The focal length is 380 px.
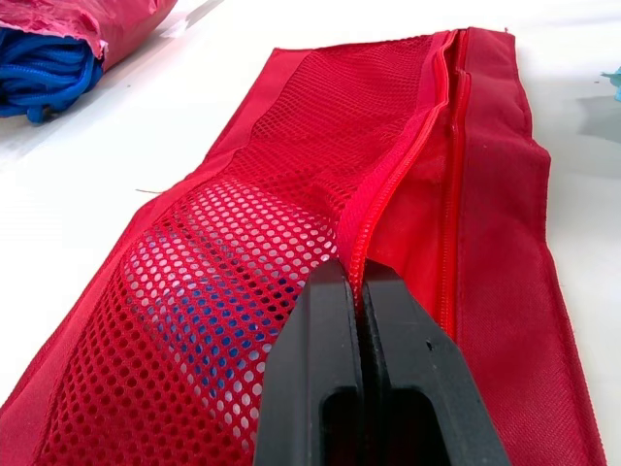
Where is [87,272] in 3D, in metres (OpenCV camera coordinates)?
(-0.100, 0.016, 0.168)

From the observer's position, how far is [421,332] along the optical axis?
0.066 metres

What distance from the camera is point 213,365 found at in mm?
97

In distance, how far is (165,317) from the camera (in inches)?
4.28

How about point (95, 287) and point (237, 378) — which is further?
point (95, 287)

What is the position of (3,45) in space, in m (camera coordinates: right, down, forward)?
(-0.236, -0.145, 0.286)

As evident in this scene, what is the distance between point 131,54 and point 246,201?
36.4 cm

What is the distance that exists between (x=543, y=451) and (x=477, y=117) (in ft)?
0.455

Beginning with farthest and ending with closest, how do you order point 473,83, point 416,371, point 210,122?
point 210,122 → point 473,83 → point 416,371

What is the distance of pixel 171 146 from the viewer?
23.9 centimetres

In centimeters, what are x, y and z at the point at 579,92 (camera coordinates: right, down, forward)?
(14.2, -7.6, 20.1)

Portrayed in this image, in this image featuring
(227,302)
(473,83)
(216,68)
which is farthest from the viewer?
(216,68)

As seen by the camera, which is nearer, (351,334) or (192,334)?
(351,334)

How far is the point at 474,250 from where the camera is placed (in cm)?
13.1

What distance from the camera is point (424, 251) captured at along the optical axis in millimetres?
130

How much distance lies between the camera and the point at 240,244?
0.405 ft

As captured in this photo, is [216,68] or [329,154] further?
[216,68]

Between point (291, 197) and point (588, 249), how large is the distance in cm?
10.7

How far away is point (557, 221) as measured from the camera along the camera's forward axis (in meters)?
0.143

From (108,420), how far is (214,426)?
0.030m

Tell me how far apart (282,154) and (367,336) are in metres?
0.129

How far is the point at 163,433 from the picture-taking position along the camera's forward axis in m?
0.092

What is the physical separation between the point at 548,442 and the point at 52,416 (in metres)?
0.130
